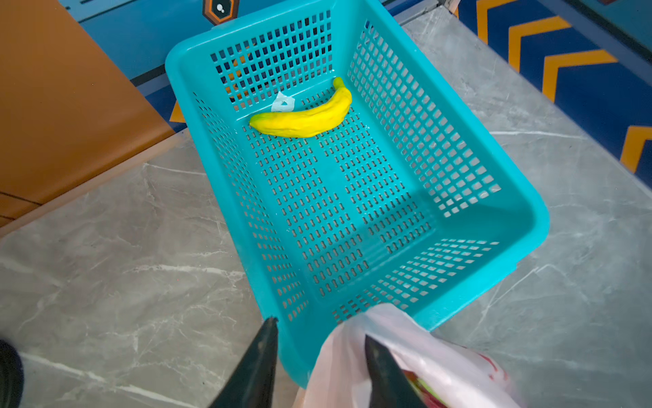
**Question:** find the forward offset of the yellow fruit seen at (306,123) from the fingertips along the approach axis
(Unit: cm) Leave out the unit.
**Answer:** 26.2

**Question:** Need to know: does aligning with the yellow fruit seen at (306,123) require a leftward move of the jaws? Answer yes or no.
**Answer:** Yes.

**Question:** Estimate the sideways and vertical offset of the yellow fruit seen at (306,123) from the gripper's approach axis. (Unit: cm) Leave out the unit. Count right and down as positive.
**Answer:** -1.2, -3.5

